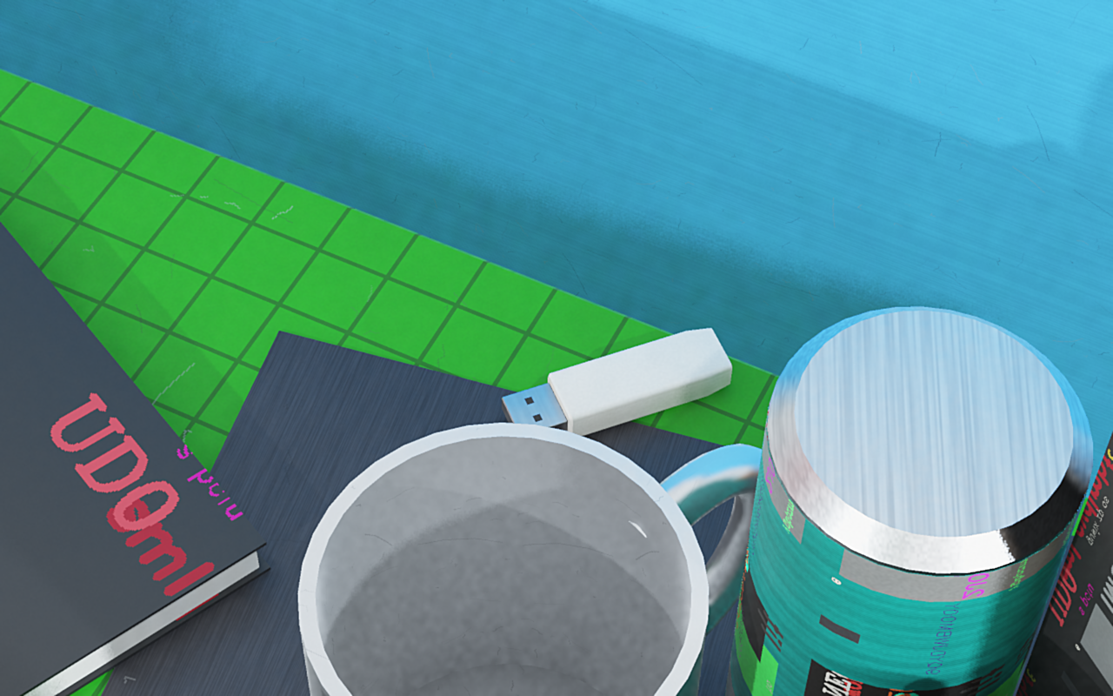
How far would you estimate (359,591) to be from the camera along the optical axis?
0.43 m

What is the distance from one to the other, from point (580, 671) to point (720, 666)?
0.03 metres

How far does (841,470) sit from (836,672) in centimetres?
4.4

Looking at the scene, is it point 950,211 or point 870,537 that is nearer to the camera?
point 870,537

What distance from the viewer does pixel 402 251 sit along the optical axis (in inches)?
21.87

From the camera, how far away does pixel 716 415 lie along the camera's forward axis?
52.7cm

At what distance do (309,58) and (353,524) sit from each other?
17.81 inches

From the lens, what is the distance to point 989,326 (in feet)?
1.22

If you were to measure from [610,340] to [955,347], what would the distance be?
17.8cm

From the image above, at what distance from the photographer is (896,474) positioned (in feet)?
1.16

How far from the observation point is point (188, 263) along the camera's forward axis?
21.75 inches

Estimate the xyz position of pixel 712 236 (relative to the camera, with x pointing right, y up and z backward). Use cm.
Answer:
(5.6, 4.0, -80.2)

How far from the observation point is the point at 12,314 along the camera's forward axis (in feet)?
1.73

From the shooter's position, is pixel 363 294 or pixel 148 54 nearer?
pixel 363 294

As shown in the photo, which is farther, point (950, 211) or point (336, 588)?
point (950, 211)

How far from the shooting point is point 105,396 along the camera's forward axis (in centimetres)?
51.3

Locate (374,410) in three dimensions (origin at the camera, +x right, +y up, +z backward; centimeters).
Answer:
(-4.3, -1.5, -52.5)
